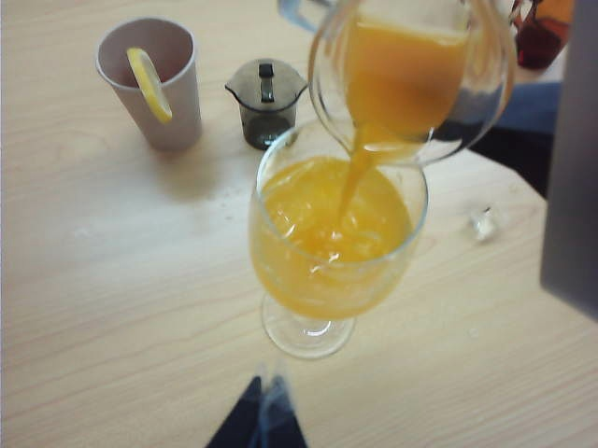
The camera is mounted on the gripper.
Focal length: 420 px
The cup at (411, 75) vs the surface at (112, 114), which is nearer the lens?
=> The cup at (411, 75).
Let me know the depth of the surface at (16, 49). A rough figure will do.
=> That's 44 centimetres.
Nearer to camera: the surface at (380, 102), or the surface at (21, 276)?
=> I'd say the surface at (380, 102).
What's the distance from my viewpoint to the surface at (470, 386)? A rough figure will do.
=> The depth is 32 centimetres.
